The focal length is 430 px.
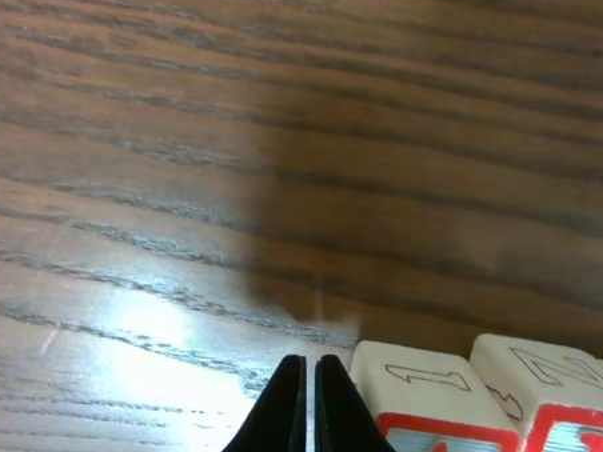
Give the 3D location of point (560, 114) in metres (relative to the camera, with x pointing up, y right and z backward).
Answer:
(0.026, 0.061, -0.099)

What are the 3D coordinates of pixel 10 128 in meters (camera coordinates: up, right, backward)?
(0.023, -0.068, -0.100)

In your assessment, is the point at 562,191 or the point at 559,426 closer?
the point at 559,426

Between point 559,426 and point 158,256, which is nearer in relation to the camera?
point 559,426

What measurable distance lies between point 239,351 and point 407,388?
0.044 m

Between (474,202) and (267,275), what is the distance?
5.3cm

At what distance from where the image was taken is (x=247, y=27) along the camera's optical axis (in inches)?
3.78

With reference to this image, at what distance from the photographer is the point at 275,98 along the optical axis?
0.325 ft

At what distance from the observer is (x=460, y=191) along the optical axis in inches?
4.06

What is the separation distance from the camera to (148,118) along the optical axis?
10.0 centimetres

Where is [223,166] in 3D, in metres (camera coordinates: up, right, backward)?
(0.014, -0.018, -0.102)

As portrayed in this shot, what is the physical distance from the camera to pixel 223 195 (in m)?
0.103

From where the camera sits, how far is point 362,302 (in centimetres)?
10.9

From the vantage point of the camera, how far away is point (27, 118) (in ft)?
0.328

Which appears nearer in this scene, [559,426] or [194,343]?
[559,426]

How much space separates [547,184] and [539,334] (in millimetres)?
39

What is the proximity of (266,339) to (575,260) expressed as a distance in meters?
0.080

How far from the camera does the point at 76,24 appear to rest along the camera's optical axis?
96 mm

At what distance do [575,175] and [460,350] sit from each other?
0.168 feet

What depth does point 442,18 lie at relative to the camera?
0.314ft

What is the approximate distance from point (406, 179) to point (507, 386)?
0.050m
